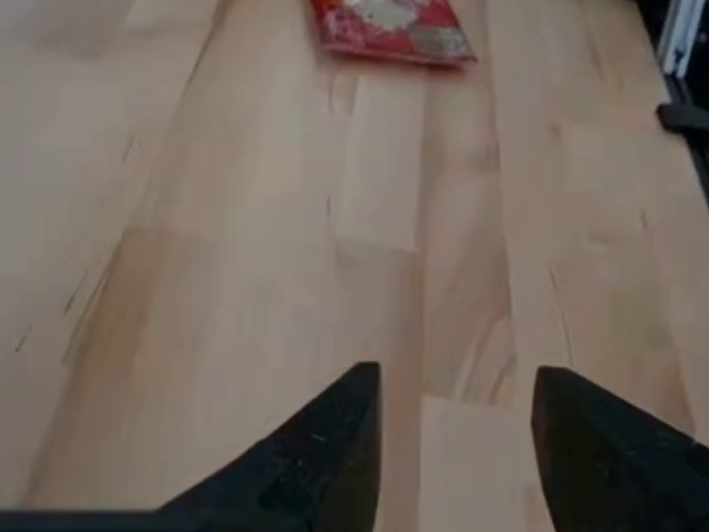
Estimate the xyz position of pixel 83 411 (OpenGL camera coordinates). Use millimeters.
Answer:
(-98, -53, -238)

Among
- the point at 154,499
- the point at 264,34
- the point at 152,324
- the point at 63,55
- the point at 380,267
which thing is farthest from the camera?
the point at 264,34

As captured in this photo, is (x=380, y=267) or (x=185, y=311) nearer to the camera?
(x=185, y=311)

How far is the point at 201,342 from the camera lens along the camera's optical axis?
0.27m

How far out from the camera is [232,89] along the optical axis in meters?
0.36

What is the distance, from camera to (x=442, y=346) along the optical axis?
289mm

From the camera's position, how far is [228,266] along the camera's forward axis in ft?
0.96

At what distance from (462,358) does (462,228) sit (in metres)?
0.08

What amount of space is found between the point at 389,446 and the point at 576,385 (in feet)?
0.57

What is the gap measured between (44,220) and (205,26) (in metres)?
0.17

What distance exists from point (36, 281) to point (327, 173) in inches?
5.76

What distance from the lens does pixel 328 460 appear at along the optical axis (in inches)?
2.74

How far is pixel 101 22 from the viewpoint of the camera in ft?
1.23

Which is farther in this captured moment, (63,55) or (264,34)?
(264,34)

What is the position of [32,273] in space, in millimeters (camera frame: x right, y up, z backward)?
(-129, -3, -267)

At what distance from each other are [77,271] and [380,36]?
244 mm

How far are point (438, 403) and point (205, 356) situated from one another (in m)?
0.10

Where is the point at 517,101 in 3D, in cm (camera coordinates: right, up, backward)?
(11.0, 11.0, -42.1)

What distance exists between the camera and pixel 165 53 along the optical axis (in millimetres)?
370

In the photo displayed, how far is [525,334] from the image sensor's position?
303mm

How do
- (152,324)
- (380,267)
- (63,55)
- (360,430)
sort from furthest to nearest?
(63,55) > (380,267) > (152,324) > (360,430)

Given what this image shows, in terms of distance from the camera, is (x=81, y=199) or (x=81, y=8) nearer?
(x=81, y=199)

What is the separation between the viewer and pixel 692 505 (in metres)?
0.06
